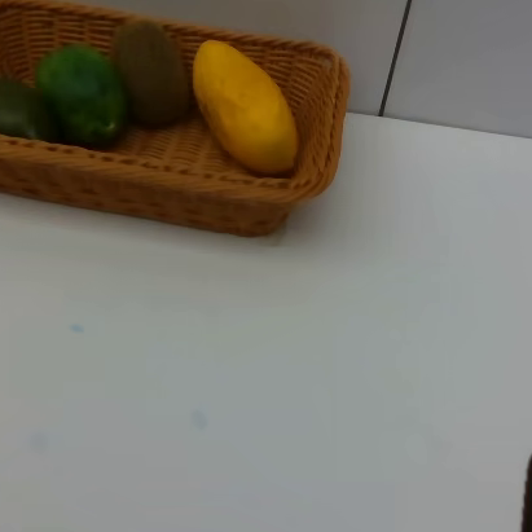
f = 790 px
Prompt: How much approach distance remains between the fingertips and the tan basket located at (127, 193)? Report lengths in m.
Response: 0.429

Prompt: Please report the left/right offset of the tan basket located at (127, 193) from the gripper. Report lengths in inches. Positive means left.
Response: 2.4

